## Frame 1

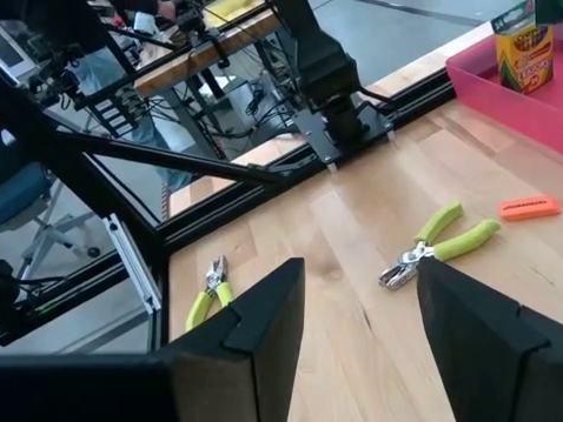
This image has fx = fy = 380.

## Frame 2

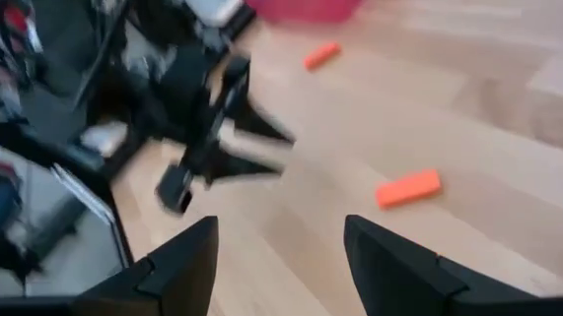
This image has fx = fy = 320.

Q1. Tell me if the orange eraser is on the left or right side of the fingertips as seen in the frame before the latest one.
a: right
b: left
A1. a

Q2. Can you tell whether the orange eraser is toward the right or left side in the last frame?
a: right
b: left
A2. a

